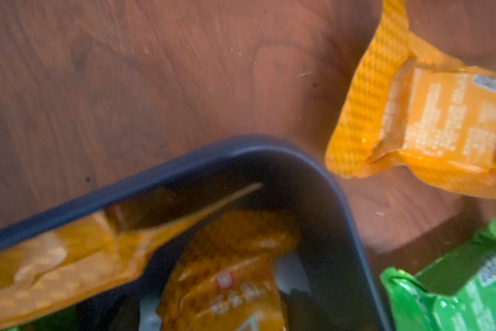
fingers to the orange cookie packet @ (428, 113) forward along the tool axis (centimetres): 5.1
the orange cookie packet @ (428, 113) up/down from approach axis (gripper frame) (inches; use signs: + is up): +2.0
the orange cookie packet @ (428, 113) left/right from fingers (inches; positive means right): +3.8
